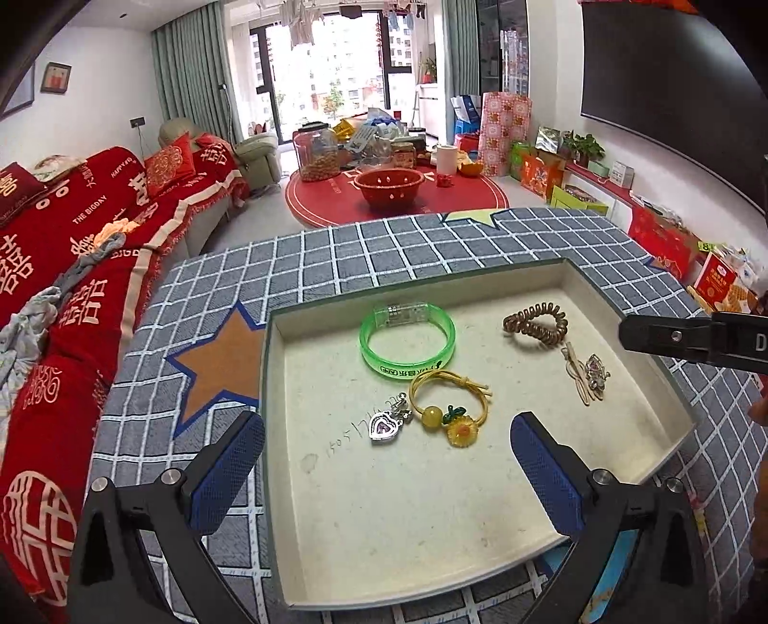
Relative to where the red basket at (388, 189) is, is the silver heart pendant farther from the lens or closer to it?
closer
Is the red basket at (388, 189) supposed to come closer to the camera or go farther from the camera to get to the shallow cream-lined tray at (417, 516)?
closer
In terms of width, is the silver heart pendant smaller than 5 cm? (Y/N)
Y
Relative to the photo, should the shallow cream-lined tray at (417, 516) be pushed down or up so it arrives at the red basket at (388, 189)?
up
